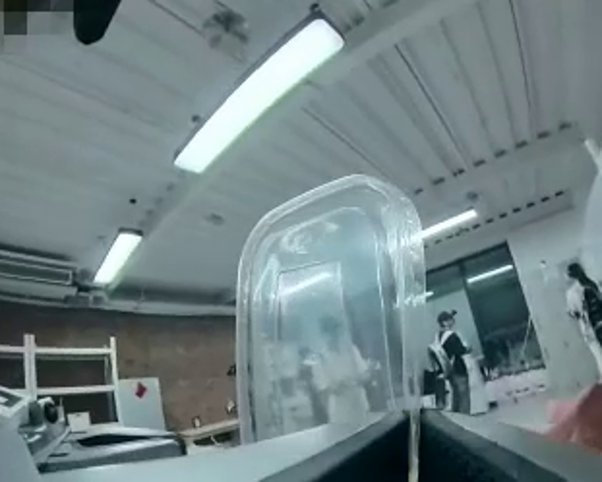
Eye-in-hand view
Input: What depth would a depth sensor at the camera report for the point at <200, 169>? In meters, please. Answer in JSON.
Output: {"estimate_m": 1.92}
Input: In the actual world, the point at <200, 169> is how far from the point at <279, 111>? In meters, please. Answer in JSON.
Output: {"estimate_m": 0.60}
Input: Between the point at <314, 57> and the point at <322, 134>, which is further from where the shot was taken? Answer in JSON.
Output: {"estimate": "point at <322, 134>"}
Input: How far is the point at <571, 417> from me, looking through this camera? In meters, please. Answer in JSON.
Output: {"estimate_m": 0.83}
